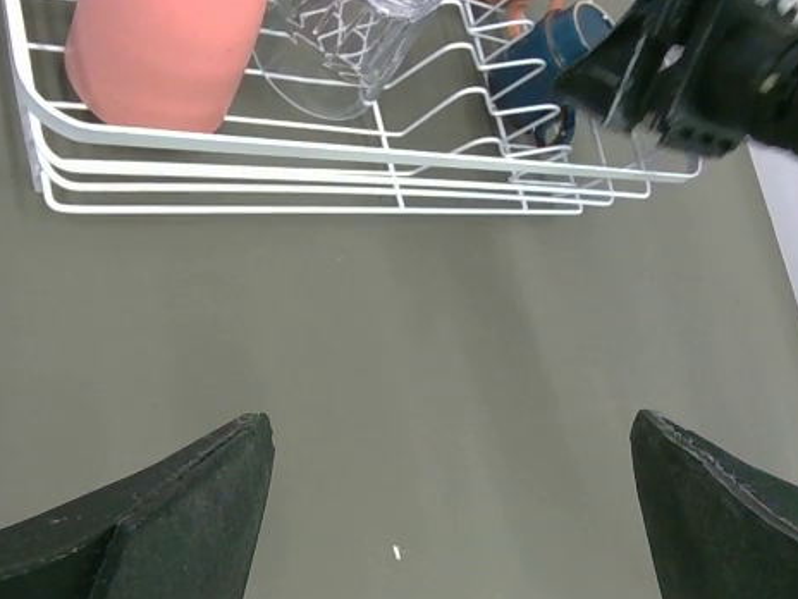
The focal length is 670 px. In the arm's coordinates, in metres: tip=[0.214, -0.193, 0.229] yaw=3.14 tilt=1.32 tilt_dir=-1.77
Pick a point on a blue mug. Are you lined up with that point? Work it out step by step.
Blue mug: pixel (568, 31)
Spot straight below the gripper: (183, 523)
Gap right in the picture ≈ 0.171 m
Gap up in the picture ≈ 0.313 m
Picture right, in the arm's axes = (cos(yaw), sin(yaw)) = (cos(3.14), sin(3.14)) = (-1.000, 0.002)
Picture up, in the arm's axes = (-sin(yaw), cos(yaw)) = (-0.002, -1.000)
Move = gap right × picture right + gap up × picture up = 0.171 × (-1.000, 0.002) + 0.313 × (-0.002, -1.000) = (-0.172, -0.313) m
Target = tip + move = (0.214, -0.193) + (-0.172, -0.313) = (0.042, -0.506) m
Length of the move = √((-0.172)² + (-0.313)²) = 0.357 m
Lined up (within 0.02 m)? 0.357 ≥ 0.02, so no
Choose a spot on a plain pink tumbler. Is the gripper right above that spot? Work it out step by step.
Plain pink tumbler: pixel (171, 6)
Spot straight below the gripper: (183, 523)
Gap right in the picture ≈ -0.062 m
Gap up in the picture ≈ 0.174 m
Picture right, in the arm's axes = (cos(yaw), sin(yaw)) = (cos(3.14), sin(3.14)) = (-1.000, 0.002)
Picture up, in the arm's axes = (-sin(yaw), cos(yaw)) = (-0.002, -1.000)
Move = gap right × picture right + gap up × picture up = -0.062 × (-1.000, 0.002) + 0.174 × (-0.002, -1.000) = (0.062, -0.174) m
Target = tip + move = (0.214, -0.193) + (0.062, -0.174) = (0.276, -0.367) m
Length of the move = √(0.062² + (-0.174)²) = 0.185 m
Lined up (within 0.02 m)? 0.185 ≥ 0.02, so no
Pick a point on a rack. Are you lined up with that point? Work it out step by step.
Rack: pixel (339, 172)
Spot straight below the gripper: (183, 523)
Gap right in the picture ≈ 0.059 m
Gap up in the picture ≈ 0.209 m
Picture right, in the arm's axes = (cos(yaw), sin(yaw)) = (cos(3.14), sin(3.14)) = (-1.000, 0.002)
Picture up, in the arm's axes = (-sin(yaw), cos(yaw)) = (-0.002, -1.000)
Move = gap right × picture right + gap up × picture up = 0.059 × (-1.000, 0.002) + 0.209 × (-0.002, -1.000) = (-0.059, -0.209) m
Target = tip + move = (0.214, -0.193) + (-0.059, -0.209) = (0.155, -0.402) m
Length of the move = √((-0.059)² + (-0.209)²) = 0.217 m
Lined up (within 0.02 m)? 0.217 ≥ 0.02, so no
